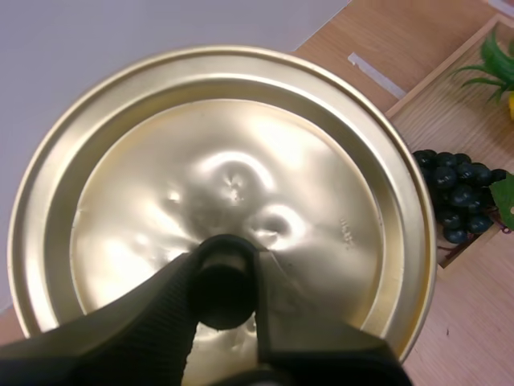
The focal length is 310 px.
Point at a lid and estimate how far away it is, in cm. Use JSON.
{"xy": [202, 142], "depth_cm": 16.6}
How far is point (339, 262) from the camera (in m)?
0.165
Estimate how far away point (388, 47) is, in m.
0.392
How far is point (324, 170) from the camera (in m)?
0.169
